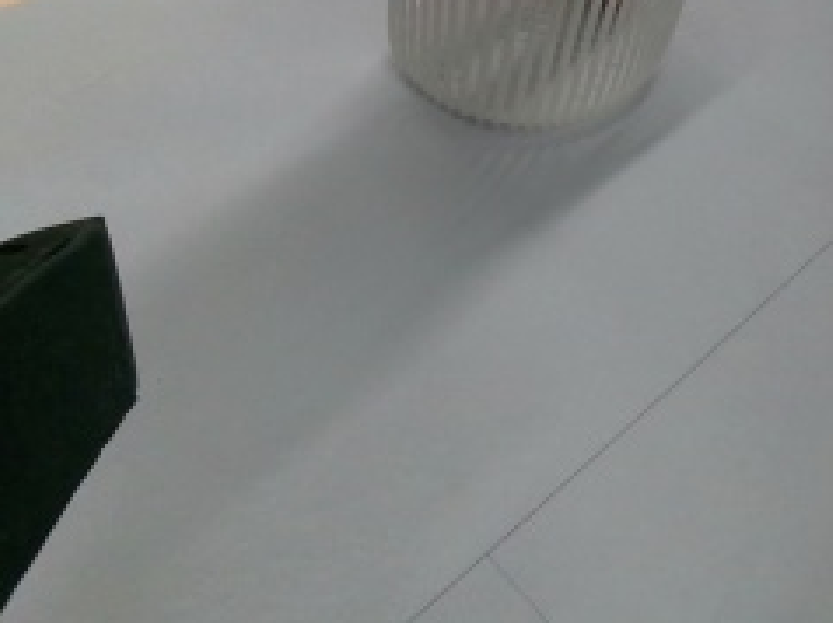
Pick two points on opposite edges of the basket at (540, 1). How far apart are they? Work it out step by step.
Actual size ≈ 11.3 cm
Edge pixels: (390, 12), (680, 12)
Apparent size = 680 − 390 = 290 px
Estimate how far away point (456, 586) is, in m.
0.206
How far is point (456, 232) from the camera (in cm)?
27.6
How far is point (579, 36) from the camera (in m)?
0.269
